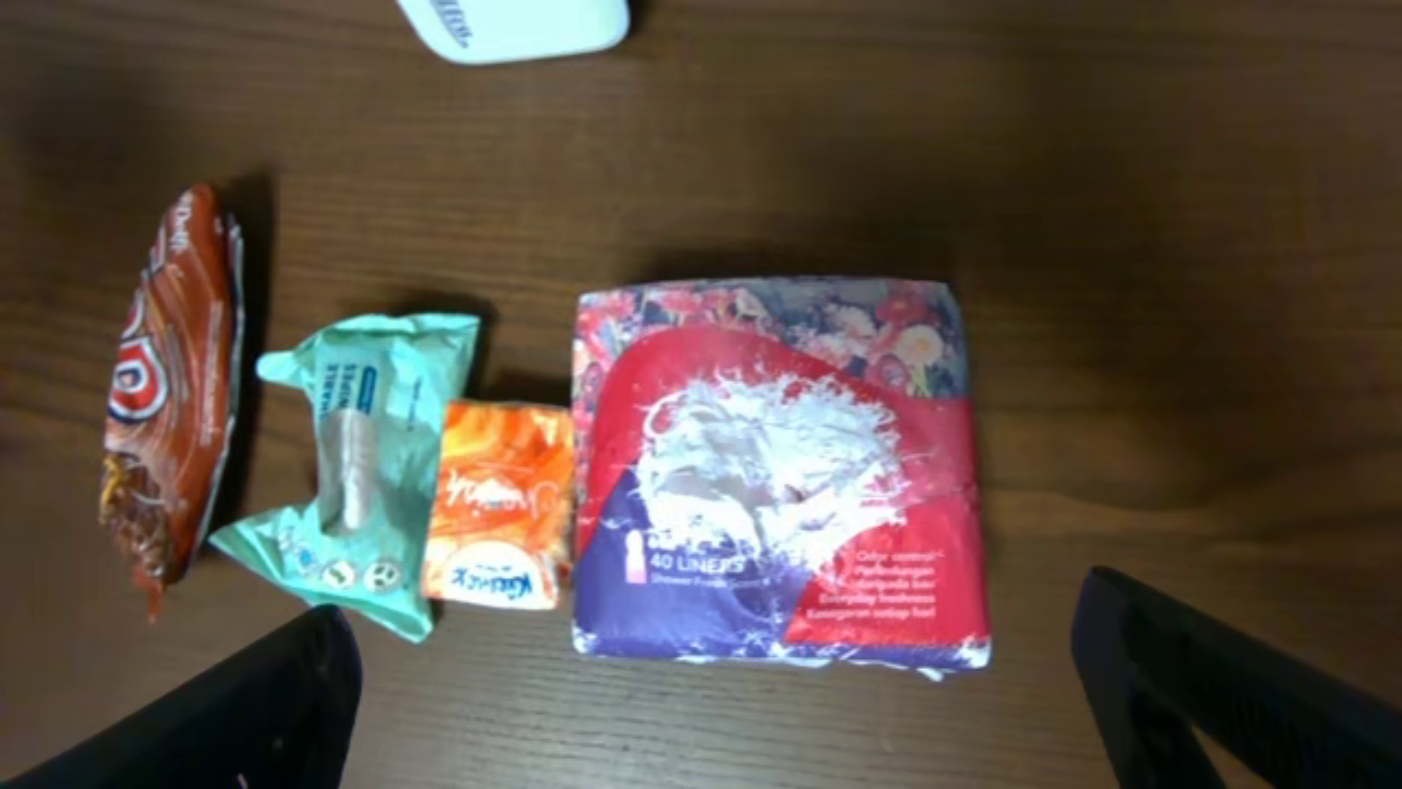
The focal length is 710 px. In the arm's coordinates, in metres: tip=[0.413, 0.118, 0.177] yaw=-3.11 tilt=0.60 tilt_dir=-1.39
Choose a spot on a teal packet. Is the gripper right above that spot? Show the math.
Teal packet: pixel (377, 369)
Spot straight below the gripper: (738, 574)
Gap right in the picture ≈ -0.134 m
Gap up in the picture ≈ 0.069 m
Picture right, in the arm's axes = (cos(yaw), sin(yaw)) = (cos(-3.11), sin(-3.11)) = (-1.000, -0.032)
Picture up, in the arm's axes = (-sin(yaw), cos(yaw)) = (0.032, -1.000)
Move = gap right * picture right + gap up * picture up = -0.134 * (-1.000, -0.032) + 0.069 * (0.032, -1.000) = (0.136, -0.065) m
New position = tip + move = (0.413, 0.118) + (0.136, -0.065) = (0.549, 0.053) m
Length of the move = sqrt(0.136^2 + (-0.065)^2) = 0.151 m
Lined up (within 0.02 m)? 0.151 >= 0.02, so no
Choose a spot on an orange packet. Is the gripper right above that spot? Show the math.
Orange packet: pixel (498, 524)
Spot straight below the gripper: (738, 574)
Gap right in the picture ≈ -0.087 m
Gap up in the picture ≈ 0.014 m
Picture right, in the arm's axes = (cos(yaw), sin(yaw)) = (cos(-3.11), sin(-3.11)) = (-1.000, -0.032)
Picture up, in the arm's axes = (-sin(yaw), cos(yaw)) = (0.032, -1.000)
Move = gap right * picture right + gap up * picture up = -0.087 * (-1.000, -0.032) + 0.014 * (0.032, -1.000) = (0.087, -0.011) m
New position = tip + move = (0.413, 0.118) + (0.087, -0.011) = (0.500, 0.107) m
Length of the move = sqrt(0.087^2 + (-0.011)^2) = 0.088 m
Lined up (within 0.02 m)? 0.088 >= 0.02, so no
